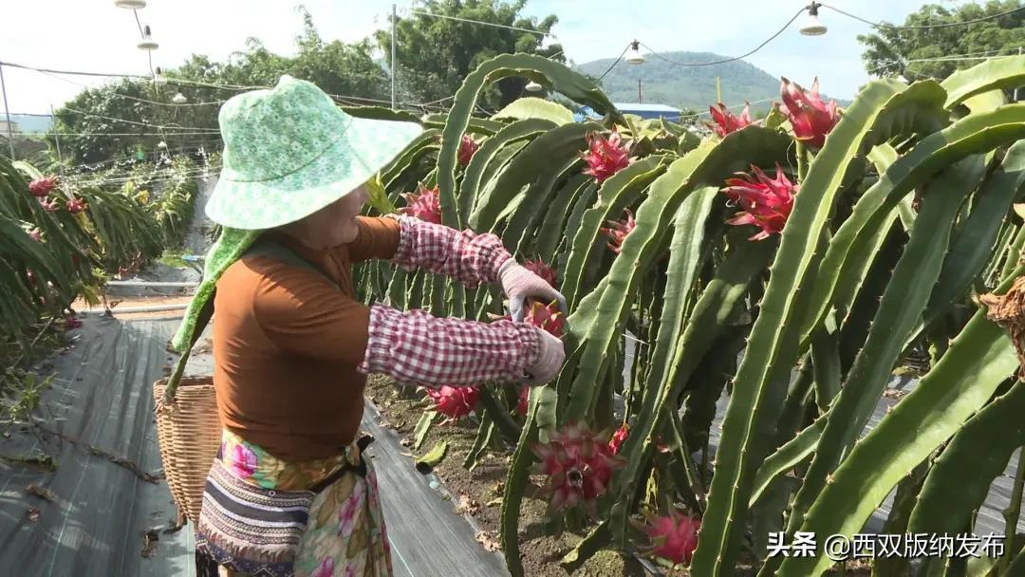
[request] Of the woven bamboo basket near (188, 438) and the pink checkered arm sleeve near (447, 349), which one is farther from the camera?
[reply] woven bamboo basket
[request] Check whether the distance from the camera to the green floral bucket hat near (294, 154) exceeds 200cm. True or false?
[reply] False
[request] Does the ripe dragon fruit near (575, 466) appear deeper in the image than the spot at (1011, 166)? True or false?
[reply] True
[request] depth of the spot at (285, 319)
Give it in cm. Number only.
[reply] 133
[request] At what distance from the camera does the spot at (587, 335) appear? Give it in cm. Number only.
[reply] 167
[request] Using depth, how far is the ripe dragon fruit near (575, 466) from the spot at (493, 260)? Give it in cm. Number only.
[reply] 42
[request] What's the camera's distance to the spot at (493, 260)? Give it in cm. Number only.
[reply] 174
